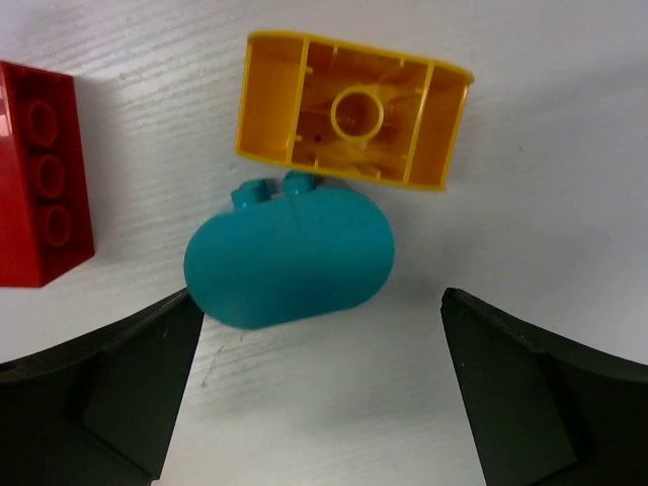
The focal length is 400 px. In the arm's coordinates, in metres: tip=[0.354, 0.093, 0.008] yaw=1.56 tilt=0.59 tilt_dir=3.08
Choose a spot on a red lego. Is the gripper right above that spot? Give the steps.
Red lego: at (46, 228)
Spot straight below the gripper: (320, 292)
Error right in the image ≈ -0.084 m
Error up in the image ≈ 0.032 m
Image right, in the arm's axes = (cos(yaw), sin(yaw)) = (cos(1.56), sin(1.56)) = (0.011, 1.000)
Image up, in the arm's axes = (-sin(yaw), cos(yaw)) = (-1.000, 0.011)
Move = error right · image right + error up · image up = -0.084 · (0.011, 1.000) + 0.032 · (-1.000, 0.011) = (-0.033, -0.084) m
Target = tip + move = (0.354, 0.093) + (-0.033, -0.084) = (0.321, 0.009) m
Length of the move = √((-0.033)² + (-0.084)²) = 0.090 m
Lined up (within 0.02 m)? 0.090 ≥ 0.02, so no
